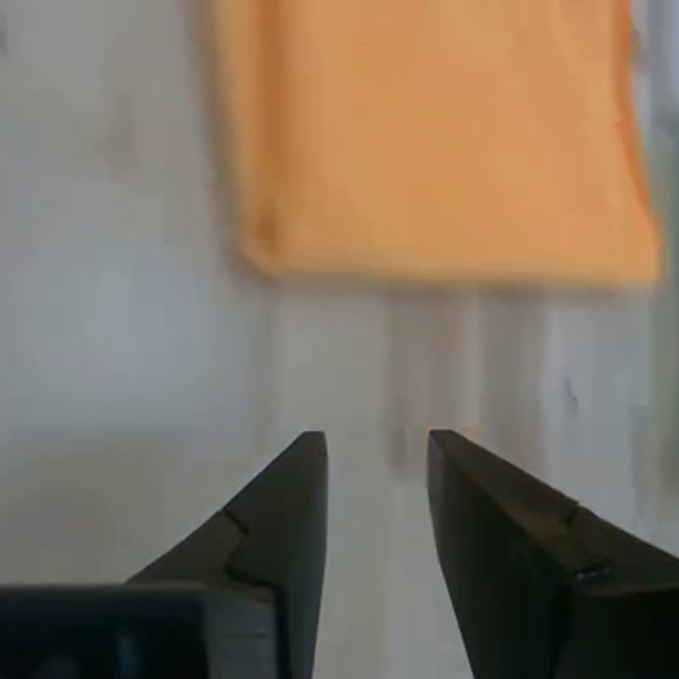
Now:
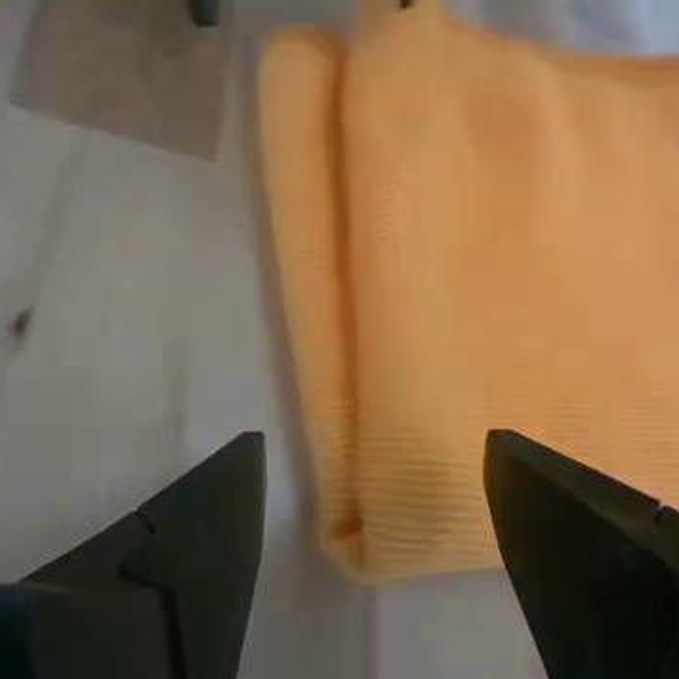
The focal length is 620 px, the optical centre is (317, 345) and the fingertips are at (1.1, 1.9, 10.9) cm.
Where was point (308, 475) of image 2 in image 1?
[234, 188]
